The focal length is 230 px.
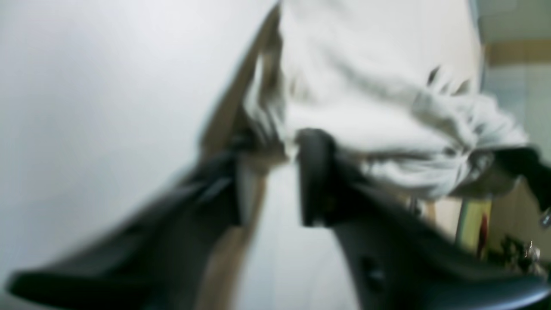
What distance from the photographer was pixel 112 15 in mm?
87

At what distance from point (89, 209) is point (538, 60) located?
1.105 meters

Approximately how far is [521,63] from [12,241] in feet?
3.659

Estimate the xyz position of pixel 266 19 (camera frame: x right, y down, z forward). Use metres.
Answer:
(-0.008, -0.080, 0.136)

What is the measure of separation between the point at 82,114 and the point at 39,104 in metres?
0.011

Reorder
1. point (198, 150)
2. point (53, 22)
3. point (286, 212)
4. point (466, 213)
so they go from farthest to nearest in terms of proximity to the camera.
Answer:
point (466, 213), point (286, 212), point (198, 150), point (53, 22)

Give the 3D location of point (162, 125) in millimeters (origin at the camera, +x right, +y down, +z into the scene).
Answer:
(-51, -14, 101)

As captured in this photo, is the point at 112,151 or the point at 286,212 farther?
the point at 286,212

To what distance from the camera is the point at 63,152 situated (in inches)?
3.15

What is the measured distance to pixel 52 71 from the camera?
0.253 feet

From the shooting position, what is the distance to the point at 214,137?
4.63 inches

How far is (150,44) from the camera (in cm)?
9.6

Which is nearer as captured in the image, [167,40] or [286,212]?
[167,40]

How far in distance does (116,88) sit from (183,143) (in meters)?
0.033

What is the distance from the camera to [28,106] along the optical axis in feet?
0.242

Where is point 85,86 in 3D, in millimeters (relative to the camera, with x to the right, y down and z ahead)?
(-70, -26, 83)

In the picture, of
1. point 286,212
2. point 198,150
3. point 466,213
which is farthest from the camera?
point 466,213

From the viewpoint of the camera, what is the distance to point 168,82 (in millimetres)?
102

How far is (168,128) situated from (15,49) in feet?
0.168

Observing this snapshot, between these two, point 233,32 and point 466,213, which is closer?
point 233,32

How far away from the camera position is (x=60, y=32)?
0.256 feet

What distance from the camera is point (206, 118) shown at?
0.374 feet
